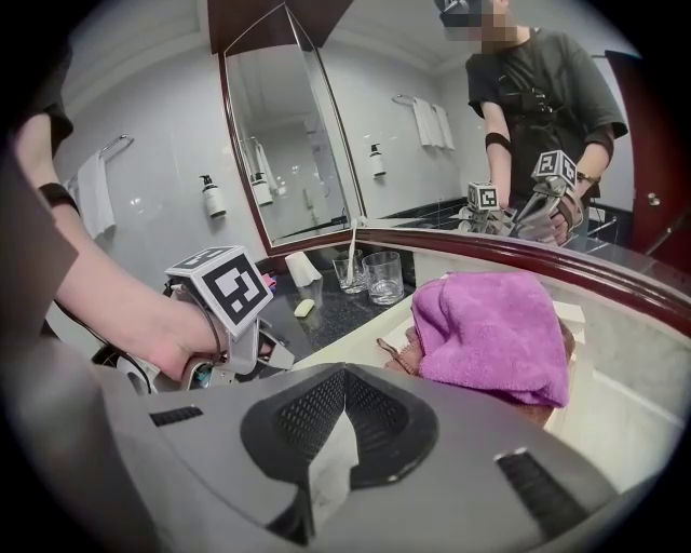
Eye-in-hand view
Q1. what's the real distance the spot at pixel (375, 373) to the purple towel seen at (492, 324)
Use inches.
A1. 3.8 in

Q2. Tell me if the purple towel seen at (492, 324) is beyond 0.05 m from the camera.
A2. Yep

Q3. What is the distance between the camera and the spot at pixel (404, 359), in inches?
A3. 5.8 in

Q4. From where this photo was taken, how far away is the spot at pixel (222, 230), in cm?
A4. 53.5 cm

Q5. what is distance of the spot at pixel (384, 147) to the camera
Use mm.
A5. 763 mm

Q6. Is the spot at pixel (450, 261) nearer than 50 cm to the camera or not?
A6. Yep

